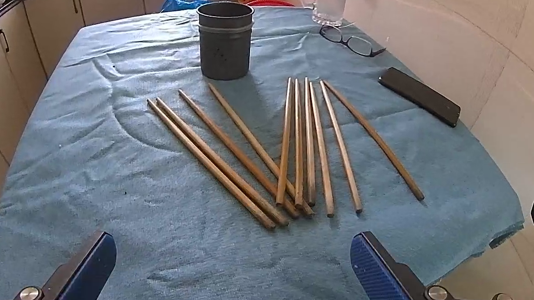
Q1. Measure the width of the dark perforated metal holder cup from the image.
A1. Something like 7 centimetres.

Q2. i need the depth for the black phone
A2. Approximately 40 centimetres.

Q3. distance from the dark perforated metal holder cup at (225, 39) to the blue towel at (146, 250)?
A3. Best guess: 28 centimetres.

